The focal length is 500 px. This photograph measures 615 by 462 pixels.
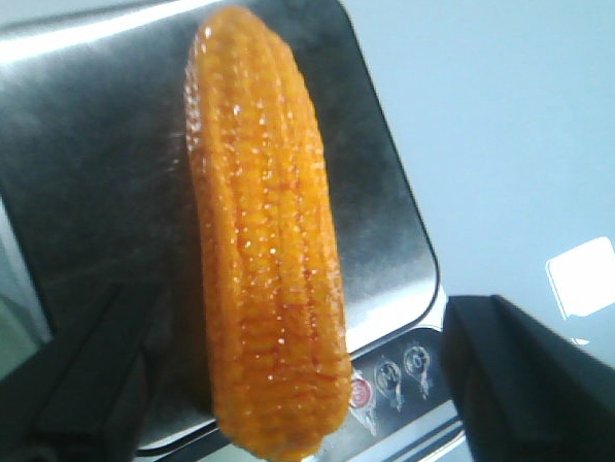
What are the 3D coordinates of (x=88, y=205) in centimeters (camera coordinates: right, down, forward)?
(-6.9, -0.8, 16.0)

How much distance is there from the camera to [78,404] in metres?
0.074

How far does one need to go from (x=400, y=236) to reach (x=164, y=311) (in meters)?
0.114

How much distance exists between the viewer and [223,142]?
0.141m

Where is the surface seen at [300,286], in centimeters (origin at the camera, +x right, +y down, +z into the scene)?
(-0.2, 1.5, 14.1)

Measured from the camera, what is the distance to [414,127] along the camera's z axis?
250 mm

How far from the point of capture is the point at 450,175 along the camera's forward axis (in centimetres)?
25.4

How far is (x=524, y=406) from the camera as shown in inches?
3.05

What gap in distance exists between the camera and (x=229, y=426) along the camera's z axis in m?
0.139

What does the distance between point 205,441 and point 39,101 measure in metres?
0.123

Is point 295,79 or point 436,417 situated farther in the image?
point 436,417

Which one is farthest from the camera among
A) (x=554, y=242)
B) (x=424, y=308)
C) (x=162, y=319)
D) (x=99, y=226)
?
(x=554, y=242)

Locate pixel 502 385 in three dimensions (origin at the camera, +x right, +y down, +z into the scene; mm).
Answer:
(31, 24, 82)

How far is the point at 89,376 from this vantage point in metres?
0.080

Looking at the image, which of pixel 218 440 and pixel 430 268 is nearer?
pixel 218 440

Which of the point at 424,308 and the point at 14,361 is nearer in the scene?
the point at 14,361

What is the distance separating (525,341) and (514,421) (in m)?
0.018

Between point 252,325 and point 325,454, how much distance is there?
84 mm

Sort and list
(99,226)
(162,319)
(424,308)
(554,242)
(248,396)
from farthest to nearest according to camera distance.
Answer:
(554,242) → (424,308) → (99,226) → (248,396) → (162,319)

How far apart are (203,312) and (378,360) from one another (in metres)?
0.076

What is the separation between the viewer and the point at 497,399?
8.0 cm

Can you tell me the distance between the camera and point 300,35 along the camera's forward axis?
0.190m

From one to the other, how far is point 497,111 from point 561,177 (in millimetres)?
53
